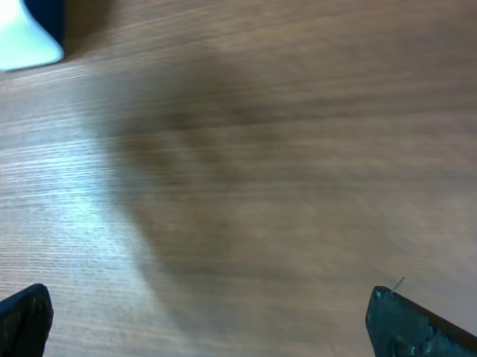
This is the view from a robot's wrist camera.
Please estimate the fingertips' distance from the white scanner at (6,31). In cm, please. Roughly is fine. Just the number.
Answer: 25
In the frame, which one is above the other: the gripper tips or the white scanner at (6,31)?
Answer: the white scanner at (6,31)
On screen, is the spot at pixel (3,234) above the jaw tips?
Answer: yes
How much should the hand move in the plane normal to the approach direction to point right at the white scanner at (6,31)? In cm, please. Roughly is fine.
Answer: 15 to the left, 7 up
